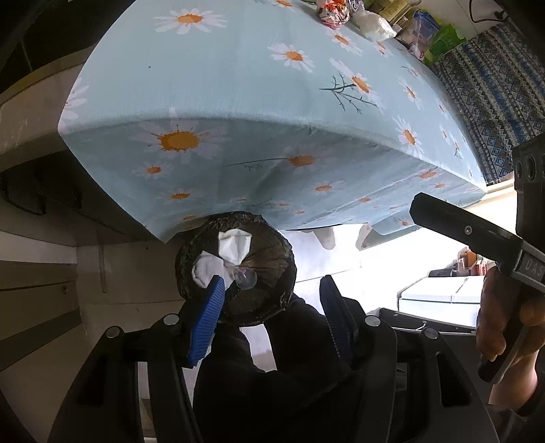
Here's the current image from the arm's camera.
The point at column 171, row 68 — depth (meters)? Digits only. 0.091
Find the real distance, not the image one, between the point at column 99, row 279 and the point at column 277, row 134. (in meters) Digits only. 0.995
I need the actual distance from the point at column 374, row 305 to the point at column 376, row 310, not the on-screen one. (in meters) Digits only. 0.044
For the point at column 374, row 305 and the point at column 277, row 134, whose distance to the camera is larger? point at column 374, row 305
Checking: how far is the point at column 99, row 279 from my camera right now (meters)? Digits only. 0.676
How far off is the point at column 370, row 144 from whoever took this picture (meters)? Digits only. 0.151
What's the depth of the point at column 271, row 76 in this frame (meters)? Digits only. 0.117
